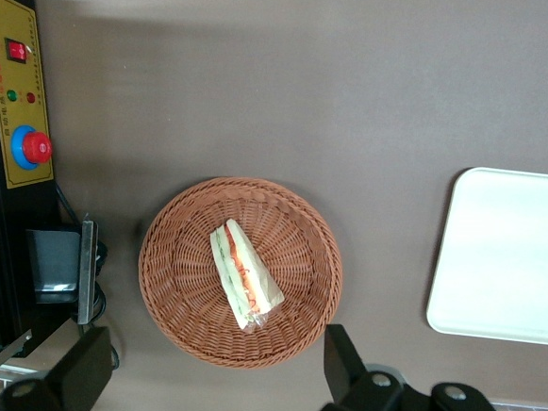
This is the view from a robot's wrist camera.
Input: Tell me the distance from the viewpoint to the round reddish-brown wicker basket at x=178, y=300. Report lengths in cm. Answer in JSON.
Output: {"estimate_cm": 57.0}
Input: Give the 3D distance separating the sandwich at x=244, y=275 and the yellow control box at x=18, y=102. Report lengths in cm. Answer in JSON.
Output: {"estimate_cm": 36.5}
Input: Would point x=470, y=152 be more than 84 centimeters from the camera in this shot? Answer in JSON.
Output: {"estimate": false}
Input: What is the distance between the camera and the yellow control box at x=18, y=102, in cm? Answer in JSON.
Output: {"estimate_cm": 45.8}
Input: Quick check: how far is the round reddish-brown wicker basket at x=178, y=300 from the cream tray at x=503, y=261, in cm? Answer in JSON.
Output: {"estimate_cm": 50.7}
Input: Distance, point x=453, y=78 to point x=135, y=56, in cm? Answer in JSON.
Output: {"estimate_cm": 45.1}
